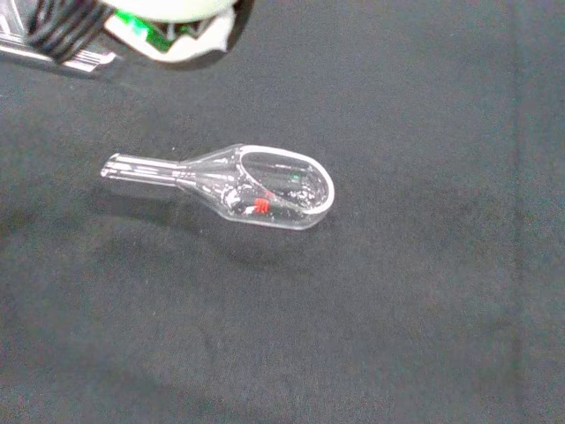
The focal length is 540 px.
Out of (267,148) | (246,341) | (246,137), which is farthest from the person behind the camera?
(246,137)

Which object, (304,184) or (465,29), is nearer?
(304,184)

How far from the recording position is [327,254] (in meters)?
0.249

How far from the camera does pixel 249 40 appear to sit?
0.336 metres

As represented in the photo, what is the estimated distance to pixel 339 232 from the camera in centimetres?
25.7

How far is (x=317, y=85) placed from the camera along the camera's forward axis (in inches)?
12.50

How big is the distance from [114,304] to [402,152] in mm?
166

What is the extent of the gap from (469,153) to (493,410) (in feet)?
0.457

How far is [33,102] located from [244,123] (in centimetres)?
11.0

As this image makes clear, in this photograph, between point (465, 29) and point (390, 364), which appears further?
point (465, 29)

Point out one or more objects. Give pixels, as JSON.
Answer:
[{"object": "small clear glass scoop", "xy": [257, 188]}]

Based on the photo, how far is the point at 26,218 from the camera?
24.5 centimetres

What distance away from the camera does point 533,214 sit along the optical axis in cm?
27.6

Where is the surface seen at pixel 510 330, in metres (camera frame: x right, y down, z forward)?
(0.098, 0.051, 0.236)

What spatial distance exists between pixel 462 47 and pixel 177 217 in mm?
222

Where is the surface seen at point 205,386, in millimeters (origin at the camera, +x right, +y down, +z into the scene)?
(-31, 67, 208)

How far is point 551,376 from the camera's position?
0.225 meters

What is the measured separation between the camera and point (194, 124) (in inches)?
11.40
